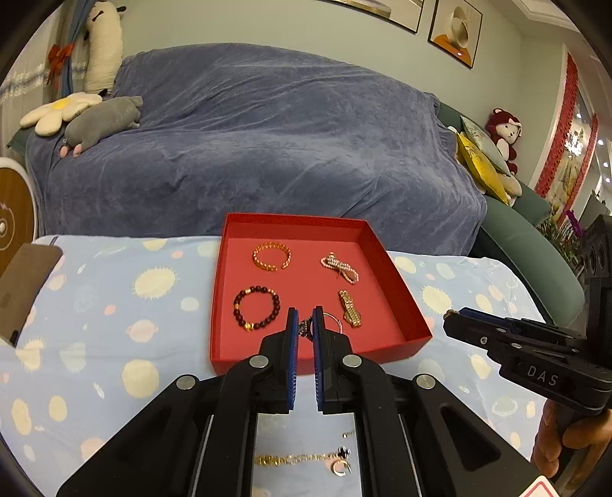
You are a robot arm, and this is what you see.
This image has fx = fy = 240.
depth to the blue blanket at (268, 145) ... 783 mm.
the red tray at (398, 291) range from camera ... 312 mm.
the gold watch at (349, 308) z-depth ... 309 mm.
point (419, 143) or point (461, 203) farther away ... Point (419, 143).
